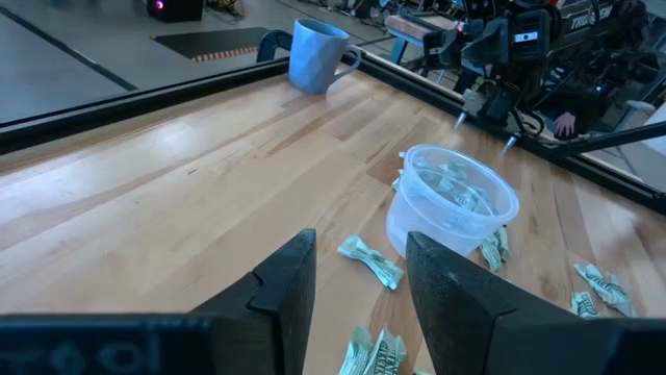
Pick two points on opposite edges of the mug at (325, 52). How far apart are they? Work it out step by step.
Actual size ~ 11.7 cm
Edges: (320, 93), (330, 25)
Size in pixels = sqrt((330 - 320)**2 + (93 - 25)**2) = 69 px
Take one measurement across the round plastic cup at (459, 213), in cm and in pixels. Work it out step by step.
Actual size ~ 9.2 cm
Edges: (396, 194), (499, 225)
Size in pixels = sqrt((499 - 396)**2 + (225 - 194)**2) = 108 px
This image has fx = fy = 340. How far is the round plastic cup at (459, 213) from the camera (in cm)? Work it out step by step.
Depth = focal length * actual size / size in pixels = 340 * 9.2 / 108 = 29.0 cm
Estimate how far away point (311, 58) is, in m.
0.53
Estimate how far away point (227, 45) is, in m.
3.31
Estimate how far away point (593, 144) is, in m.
0.66
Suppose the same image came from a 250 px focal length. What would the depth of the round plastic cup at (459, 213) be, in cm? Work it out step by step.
Depth = focal length * actual size / size in pixels = 250 * 9.2 / 108 = 21.3 cm
